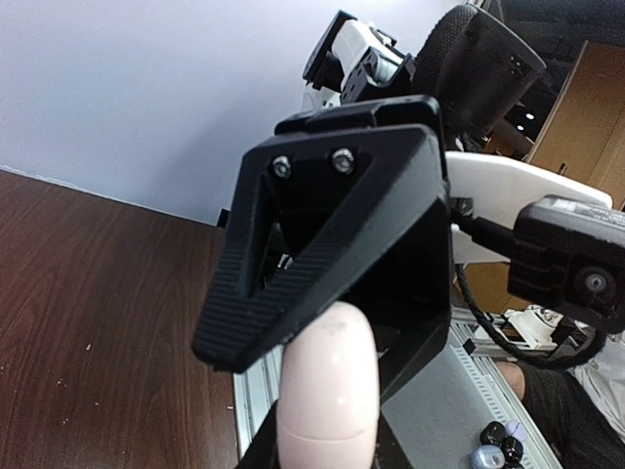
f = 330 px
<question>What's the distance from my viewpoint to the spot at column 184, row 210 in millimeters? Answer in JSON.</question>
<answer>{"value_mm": 695}</answer>
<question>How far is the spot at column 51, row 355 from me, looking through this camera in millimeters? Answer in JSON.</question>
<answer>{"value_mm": 270}</answer>
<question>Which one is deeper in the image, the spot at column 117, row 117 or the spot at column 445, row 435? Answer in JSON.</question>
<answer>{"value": "spot at column 117, row 117"}</answer>
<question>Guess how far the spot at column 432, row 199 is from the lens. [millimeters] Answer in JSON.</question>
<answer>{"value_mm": 85}</answer>
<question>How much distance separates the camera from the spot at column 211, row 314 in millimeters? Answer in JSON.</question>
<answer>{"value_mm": 66}</answer>
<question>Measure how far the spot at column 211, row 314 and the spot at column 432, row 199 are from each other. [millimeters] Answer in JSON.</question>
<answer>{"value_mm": 63}</answer>
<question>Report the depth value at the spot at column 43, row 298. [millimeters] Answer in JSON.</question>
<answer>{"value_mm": 320}</answer>
